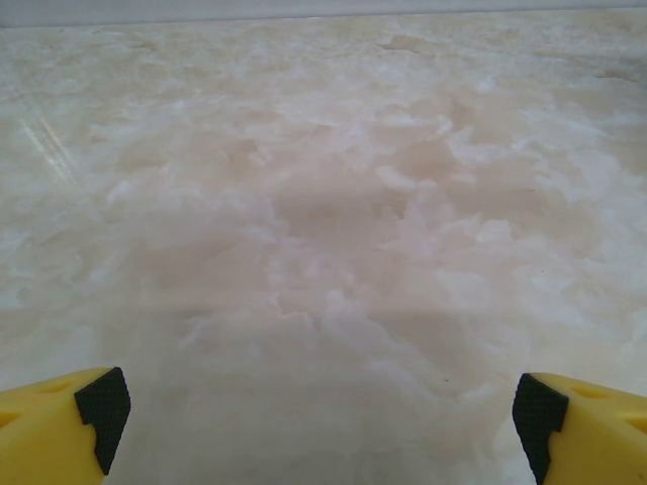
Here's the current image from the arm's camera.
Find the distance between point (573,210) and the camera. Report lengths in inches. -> 8.3
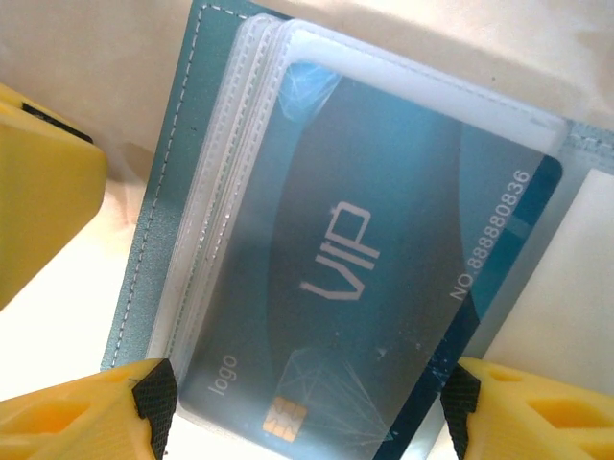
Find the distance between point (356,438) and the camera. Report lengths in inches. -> 3.4
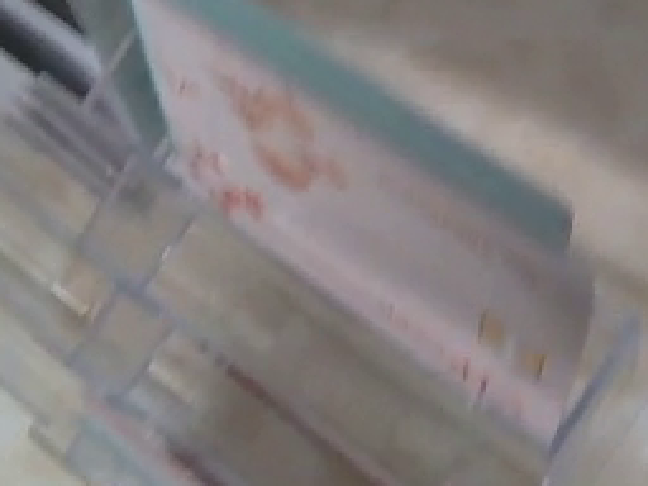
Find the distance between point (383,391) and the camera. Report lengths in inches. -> 9.9
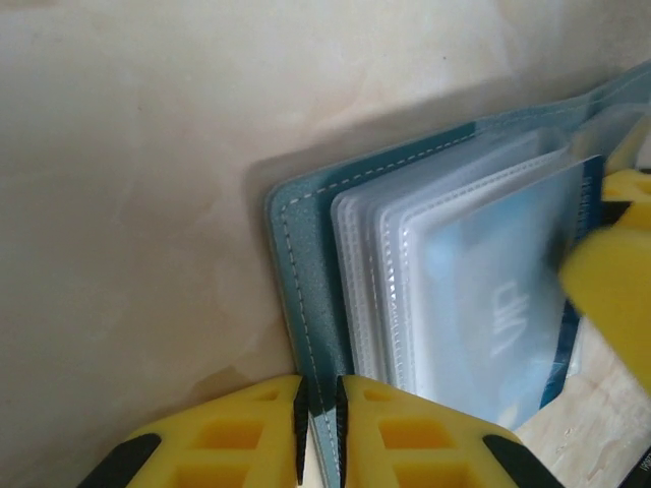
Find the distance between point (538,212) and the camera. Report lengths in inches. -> 4.0
